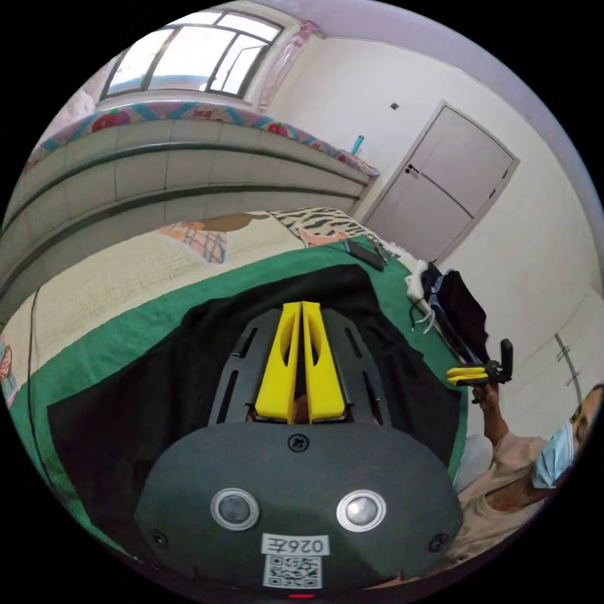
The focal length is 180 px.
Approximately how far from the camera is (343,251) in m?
0.634

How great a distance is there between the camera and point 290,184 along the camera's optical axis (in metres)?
1.214

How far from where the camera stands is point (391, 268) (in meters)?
0.759

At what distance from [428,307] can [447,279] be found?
7.15 inches

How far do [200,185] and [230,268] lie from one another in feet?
2.512

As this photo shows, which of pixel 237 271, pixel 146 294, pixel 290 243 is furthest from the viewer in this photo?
pixel 290 243

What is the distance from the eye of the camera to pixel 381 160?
1.815 m

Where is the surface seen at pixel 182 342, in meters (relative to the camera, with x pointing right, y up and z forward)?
(-0.182, -0.051, 0.223)

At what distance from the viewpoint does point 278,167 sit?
1.003 m

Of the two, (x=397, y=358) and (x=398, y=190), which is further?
(x=398, y=190)

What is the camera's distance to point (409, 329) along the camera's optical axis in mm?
543

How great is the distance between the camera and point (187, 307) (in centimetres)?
27.3

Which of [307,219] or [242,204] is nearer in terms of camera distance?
[307,219]

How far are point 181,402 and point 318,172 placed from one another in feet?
5.836

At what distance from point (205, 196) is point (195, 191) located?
0.076 m

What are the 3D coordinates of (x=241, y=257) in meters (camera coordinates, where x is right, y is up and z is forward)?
(-0.162, 0.129, 0.427)

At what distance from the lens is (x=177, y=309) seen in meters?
0.260

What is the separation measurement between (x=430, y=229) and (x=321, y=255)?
2310mm

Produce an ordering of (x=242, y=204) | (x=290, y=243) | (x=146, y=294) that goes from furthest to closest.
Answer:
(x=242, y=204)
(x=290, y=243)
(x=146, y=294)

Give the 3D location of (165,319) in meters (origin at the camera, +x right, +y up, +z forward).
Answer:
(-0.232, -0.020, 0.240)

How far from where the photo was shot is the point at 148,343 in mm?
207

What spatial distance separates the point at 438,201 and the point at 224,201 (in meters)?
2.480

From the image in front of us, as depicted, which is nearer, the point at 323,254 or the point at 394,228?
the point at 323,254
